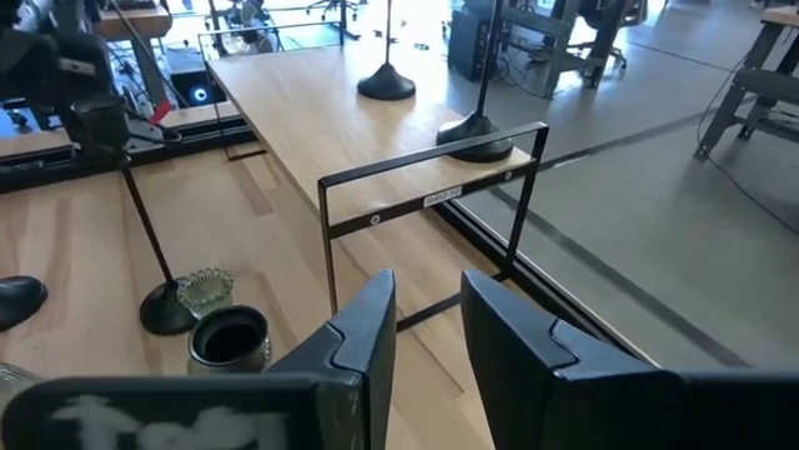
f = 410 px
Q1. If the camera had to dodge the black cup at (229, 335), which way should it dodge, right or left?
A1. right

Q2. Would pushing the black cup toward the gripper mean moving it rightward in the camera's view?
A2. yes

